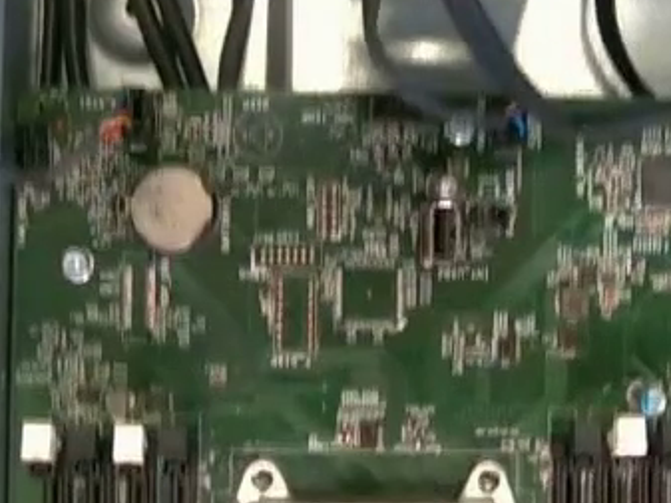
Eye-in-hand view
How far away from the viewer does the motherboard near (359, 293) sit? Round it. Reply in plain English.
Depth: 20 centimetres.
Give the 3D distance separating pixel (492, 158) and the motherboard near (359, 293). Round it. Reply in plain English.
Close to 5 centimetres.
how far away is pixel (490, 144) from pixel (658, 227)
Round it. Reply in plain English.
~5 centimetres
Tell me the distance from the camera to pixel (26, 342). Round it. Reply in plain English.
It's roughly 20 centimetres from the lens.
